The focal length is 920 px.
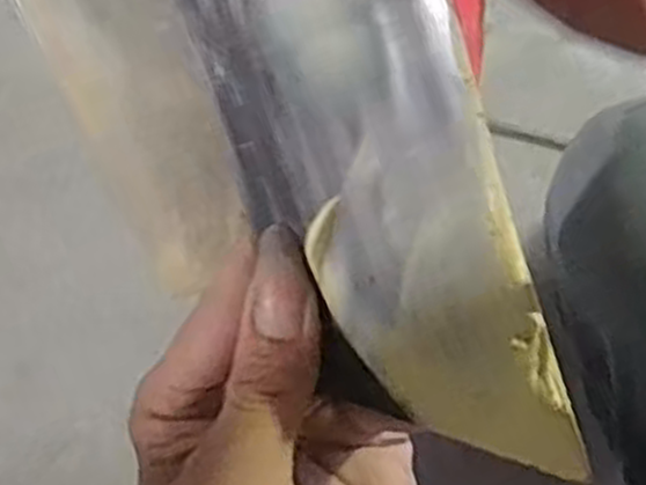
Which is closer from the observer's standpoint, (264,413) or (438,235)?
(438,235)

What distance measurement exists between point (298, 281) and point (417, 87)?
63mm

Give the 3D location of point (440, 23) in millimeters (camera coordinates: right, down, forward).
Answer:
(25, -46, 189)

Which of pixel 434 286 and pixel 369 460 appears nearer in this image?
pixel 434 286

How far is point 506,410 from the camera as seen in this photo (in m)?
0.215

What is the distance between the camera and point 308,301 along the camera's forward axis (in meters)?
0.235

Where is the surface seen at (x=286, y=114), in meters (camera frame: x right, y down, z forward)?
(-0.009, -0.031, 0.222)

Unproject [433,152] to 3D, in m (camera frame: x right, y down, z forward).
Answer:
(0.024, -0.020, 0.202)

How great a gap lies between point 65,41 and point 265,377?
10.4 cm

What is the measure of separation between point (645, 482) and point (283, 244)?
276 mm

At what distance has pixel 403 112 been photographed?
0.203 m

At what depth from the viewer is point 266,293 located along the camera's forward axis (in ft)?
0.778

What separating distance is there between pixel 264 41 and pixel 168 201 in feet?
0.202

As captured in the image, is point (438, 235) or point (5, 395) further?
point (5, 395)

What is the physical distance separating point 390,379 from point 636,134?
19.6 cm

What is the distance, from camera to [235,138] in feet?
0.769

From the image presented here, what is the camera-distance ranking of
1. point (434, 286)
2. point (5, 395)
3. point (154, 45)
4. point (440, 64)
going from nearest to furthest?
point (440, 64) < point (434, 286) < point (154, 45) < point (5, 395)

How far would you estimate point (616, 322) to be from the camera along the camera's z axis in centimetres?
38.8

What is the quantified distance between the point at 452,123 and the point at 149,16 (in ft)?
0.290

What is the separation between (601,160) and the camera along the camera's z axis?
383mm

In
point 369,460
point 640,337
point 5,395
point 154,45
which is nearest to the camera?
point 154,45

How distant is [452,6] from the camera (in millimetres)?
187

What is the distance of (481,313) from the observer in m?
0.210
